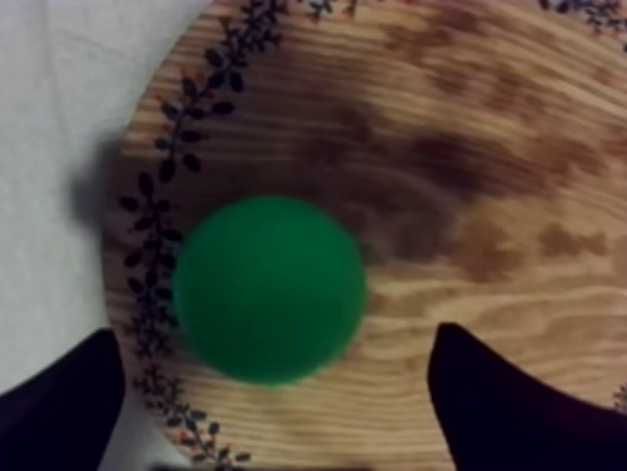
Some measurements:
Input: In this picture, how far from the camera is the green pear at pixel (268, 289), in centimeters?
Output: 14.1 cm
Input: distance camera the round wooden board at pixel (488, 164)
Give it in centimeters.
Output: 18.9 cm
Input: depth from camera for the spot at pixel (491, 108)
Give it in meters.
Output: 0.182 m
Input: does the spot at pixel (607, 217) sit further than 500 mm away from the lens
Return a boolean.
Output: false
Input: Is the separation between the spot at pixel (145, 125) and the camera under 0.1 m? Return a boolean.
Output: false
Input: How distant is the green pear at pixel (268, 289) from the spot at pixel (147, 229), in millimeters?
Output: 62 mm
